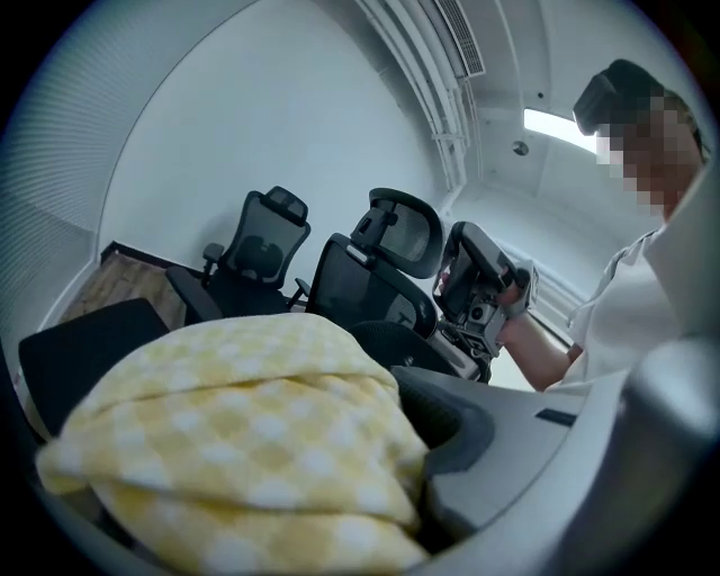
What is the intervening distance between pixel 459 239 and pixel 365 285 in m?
0.313

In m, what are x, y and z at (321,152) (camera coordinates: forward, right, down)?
(1.265, -0.363, -1.201)

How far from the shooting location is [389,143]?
62.90 inches

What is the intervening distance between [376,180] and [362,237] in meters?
1.765

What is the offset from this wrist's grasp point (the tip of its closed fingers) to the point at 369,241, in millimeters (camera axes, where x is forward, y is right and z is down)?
(308, 11, -168)

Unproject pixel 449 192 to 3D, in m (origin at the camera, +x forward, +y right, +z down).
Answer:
(2.213, 1.324, -1.420)

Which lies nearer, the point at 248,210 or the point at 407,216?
the point at 407,216

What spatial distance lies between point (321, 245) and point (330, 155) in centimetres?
92.0

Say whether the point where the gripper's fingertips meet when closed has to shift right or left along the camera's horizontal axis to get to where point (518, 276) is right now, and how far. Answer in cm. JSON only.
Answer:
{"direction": "right", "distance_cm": 20.6}

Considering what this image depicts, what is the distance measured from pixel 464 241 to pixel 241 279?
124.0cm

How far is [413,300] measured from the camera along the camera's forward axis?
368mm

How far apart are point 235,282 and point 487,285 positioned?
3.944 feet

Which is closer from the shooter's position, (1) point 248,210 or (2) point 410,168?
(1) point 248,210

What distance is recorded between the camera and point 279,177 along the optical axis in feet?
3.889

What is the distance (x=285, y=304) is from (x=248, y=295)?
0.851ft

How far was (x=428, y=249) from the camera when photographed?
0.404 m

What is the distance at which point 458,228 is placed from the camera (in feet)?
0.605

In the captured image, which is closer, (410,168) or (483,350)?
(483,350)

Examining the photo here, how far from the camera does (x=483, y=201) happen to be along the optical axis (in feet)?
7.025

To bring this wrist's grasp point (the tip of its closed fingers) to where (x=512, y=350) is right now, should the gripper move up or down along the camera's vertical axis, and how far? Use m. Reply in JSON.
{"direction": "down", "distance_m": 0.040}

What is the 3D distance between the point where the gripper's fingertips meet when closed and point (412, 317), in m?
0.278

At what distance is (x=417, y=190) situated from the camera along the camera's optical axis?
7.463 ft

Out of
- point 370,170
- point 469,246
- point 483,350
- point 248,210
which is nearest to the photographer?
point 469,246

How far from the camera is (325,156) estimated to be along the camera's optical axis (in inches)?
51.66

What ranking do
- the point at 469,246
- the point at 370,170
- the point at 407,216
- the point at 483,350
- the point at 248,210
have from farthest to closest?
the point at 370,170, the point at 248,210, the point at 407,216, the point at 483,350, the point at 469,246

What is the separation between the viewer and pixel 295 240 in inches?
47.50

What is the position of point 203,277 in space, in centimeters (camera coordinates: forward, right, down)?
(71.6, -85.3, -5.0)
